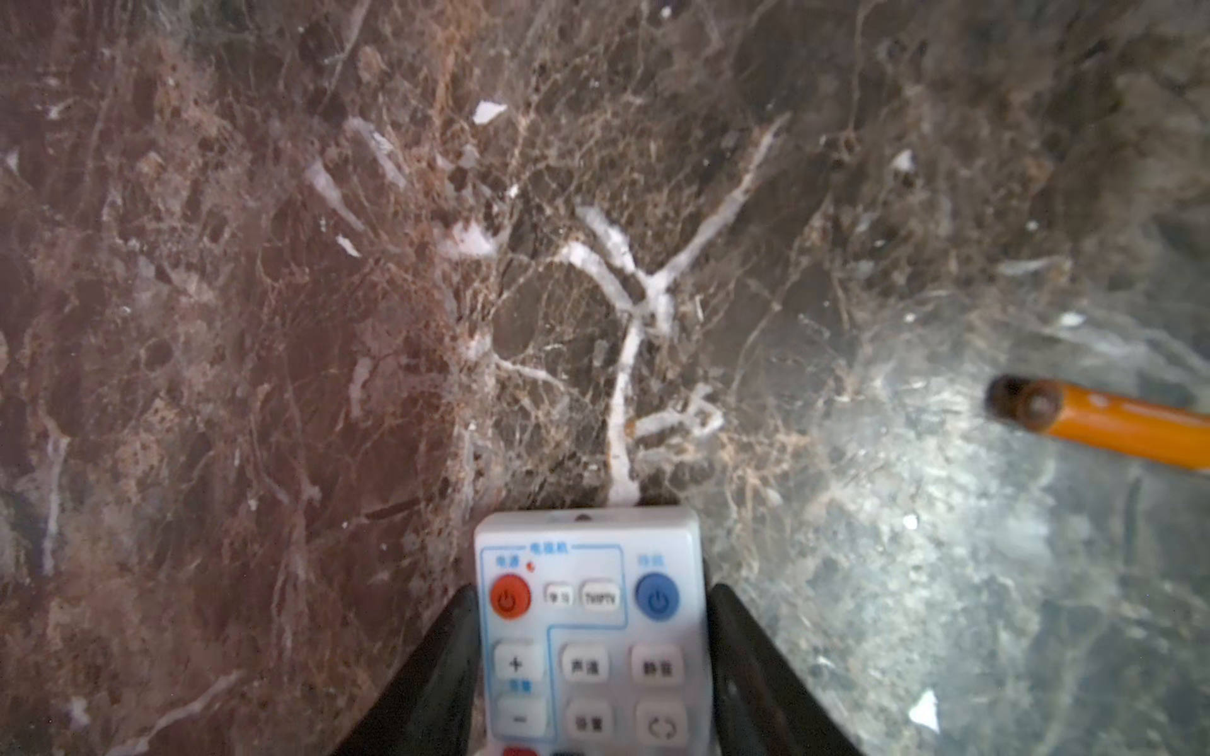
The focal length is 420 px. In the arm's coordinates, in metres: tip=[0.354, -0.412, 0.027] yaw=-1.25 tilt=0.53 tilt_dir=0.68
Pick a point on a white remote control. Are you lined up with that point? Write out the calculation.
White remote control: pixel (590, 578)
Where the gripper would land: (589, 609)
Offset right in the image ≈ 0.001 m
Offset up in the image ≈ 0.010 m
Image right, in the arm's axes = (cos(yaw), sin(yaw)) = (cos(-1.25), sin(-1.25)) = (0.315, -0.949)
Image up, in the arm's axes = (-sin(yaw), cos(yaw)) = (0.949, 0.315)
Move = offset right × image right + offset up × image up = 0.001 × (0.315, -0.949) + 0.010 × (0.949, 0.315) = (0.010, 0.002) m
Goal = tip + move = (0.354, -0.412) + (0.010, 0.002) = (0.364, -0.410) m
Distance to move = √(0.010² + 0.002²) = 0.010 m
Lined up (within 0.02 m)? 0.010 < 0.02, so yes
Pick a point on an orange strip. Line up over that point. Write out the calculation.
Orange strip: pixel (1065, 400)
Where the gripper would land: (589, 609)
Offset right in the image ≈ 0.090 m
Offset up in the image ≈ 0.044 m
Image right, in the arm's axes = (cos(yaw), sin(yaw)) = (cos(-1.25), sin(-1.25)) = (0.315, -0.949)
Image up, in the arm's axes = (-sin(yaw), cos(yaw)) = (0.949, 0.315)
Move = offset right × image right + offset up × image up = 0.090 × (0.315, -0.949) + 0.044 × (0.949, 0.315) = (0.070, -0.072) m
Goal = tip + move = (0.354, -0.412) + (0.070, -0.072) = (0.424, -0.484) m
Distance to move = √(0.070² + (-0.072)²) = 0.100 m
Lined up before the move (within 0.02 m)? 0.100 ≥ 0.02, so no
